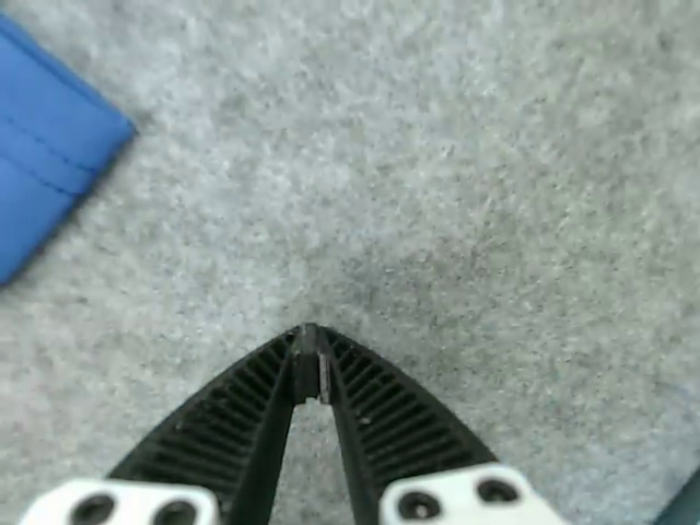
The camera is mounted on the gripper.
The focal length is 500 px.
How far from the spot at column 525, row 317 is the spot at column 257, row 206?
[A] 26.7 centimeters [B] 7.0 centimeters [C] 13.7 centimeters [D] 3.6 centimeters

B

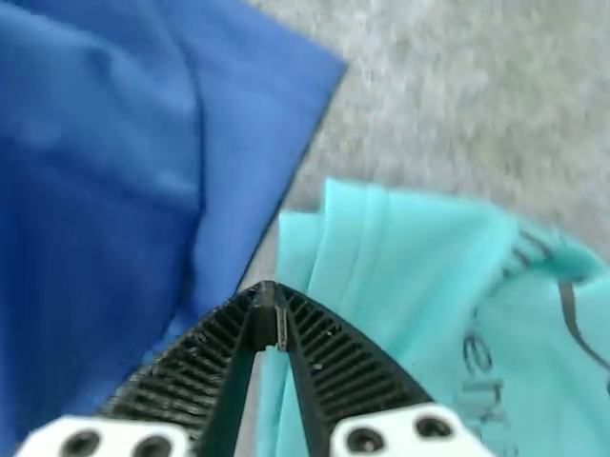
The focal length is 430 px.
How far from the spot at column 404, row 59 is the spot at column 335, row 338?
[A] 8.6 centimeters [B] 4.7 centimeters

A

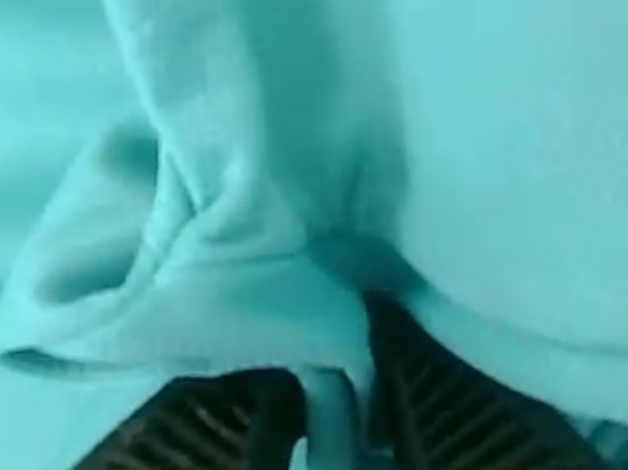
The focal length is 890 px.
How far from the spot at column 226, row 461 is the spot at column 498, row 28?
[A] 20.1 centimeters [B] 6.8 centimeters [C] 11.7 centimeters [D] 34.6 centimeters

B

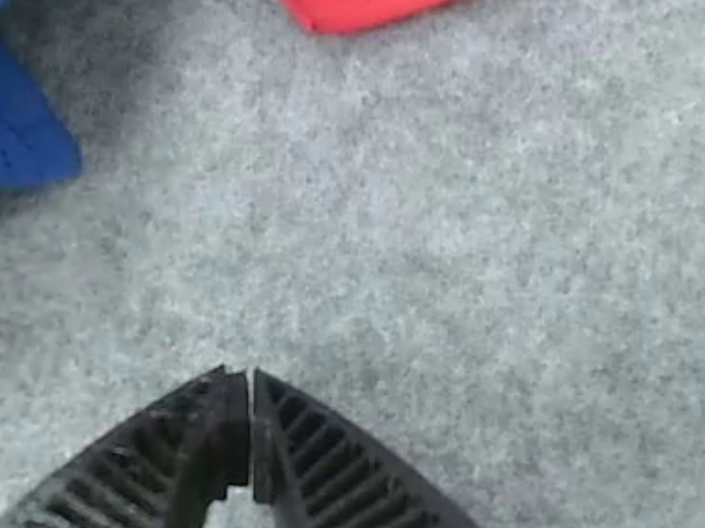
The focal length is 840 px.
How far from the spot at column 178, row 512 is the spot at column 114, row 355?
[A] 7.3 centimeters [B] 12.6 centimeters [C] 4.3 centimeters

C

